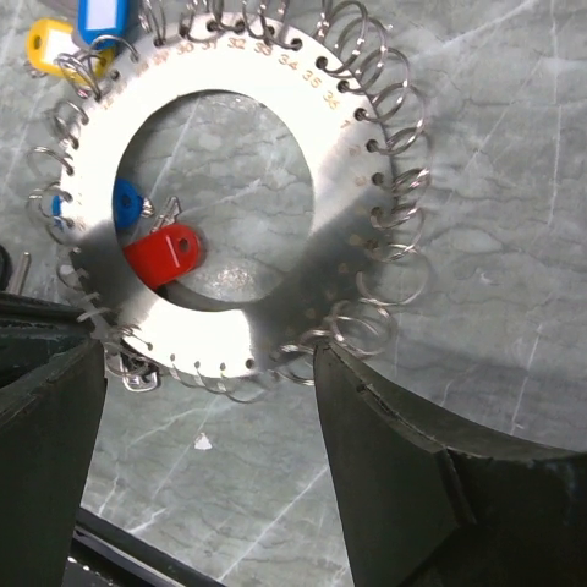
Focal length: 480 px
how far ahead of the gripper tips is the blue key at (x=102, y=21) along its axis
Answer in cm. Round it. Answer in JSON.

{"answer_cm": 12}

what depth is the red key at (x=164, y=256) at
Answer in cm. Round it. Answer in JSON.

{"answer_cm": 20}

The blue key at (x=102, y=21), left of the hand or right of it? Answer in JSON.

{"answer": "left"}

